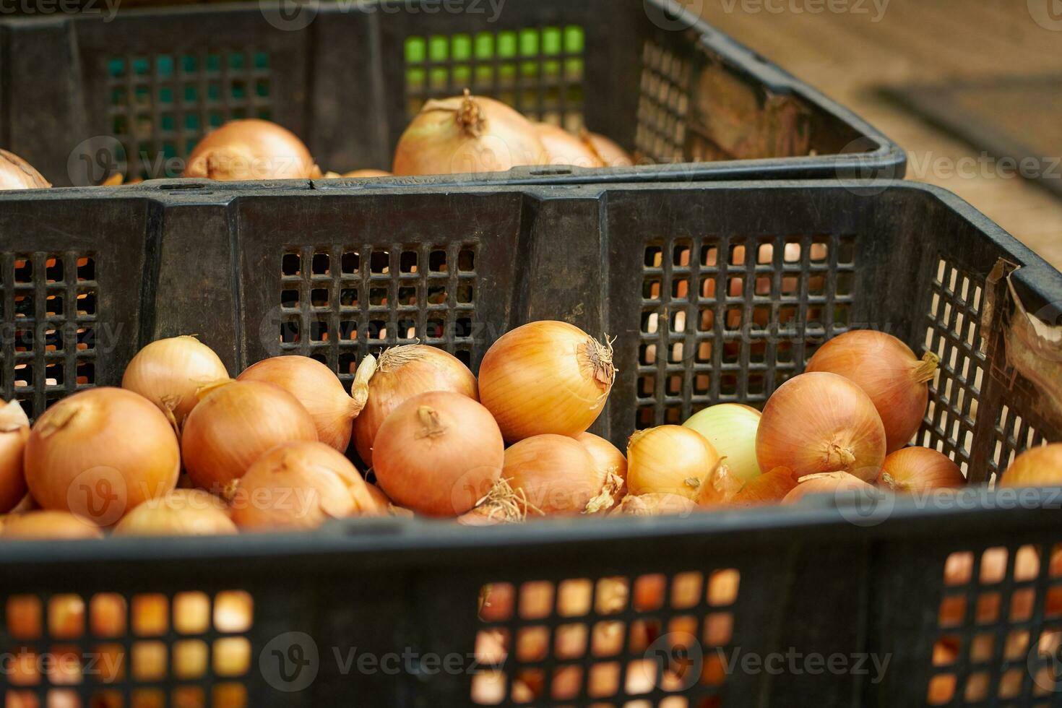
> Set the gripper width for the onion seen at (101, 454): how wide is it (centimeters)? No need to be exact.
About 8 cm.
